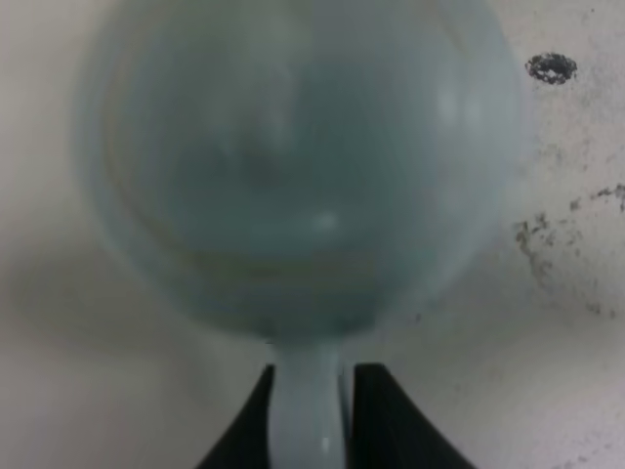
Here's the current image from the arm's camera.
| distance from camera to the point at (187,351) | 16 cm |
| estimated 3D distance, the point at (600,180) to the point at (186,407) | 12 cm |
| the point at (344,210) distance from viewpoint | 15 cm |
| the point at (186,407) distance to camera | 16 cm |
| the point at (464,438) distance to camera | 15 cm |
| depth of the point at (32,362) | 16 cm |
